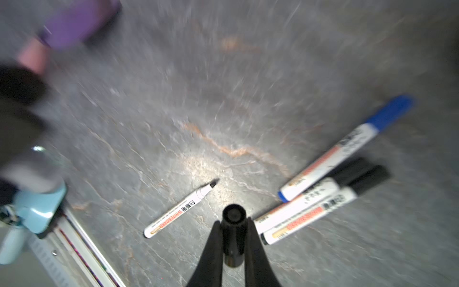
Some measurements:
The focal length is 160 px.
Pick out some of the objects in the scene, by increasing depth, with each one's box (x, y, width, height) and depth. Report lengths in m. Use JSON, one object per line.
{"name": "light blue plastic part", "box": [366, 95, 47, 37], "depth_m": 0.138}
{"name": "white marker", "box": [278, 95, 134, 107], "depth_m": 0.138}
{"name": "white marker", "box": [261, 166, 129, 79], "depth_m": 0.145}
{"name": "white marker", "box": [254, 158, 120, 76], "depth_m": 0.156}
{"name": "white marker", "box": [144, 180, 74, 58], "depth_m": 0.191}
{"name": "purple plastic object", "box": [38, 0, 83, 49], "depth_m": 0.200}

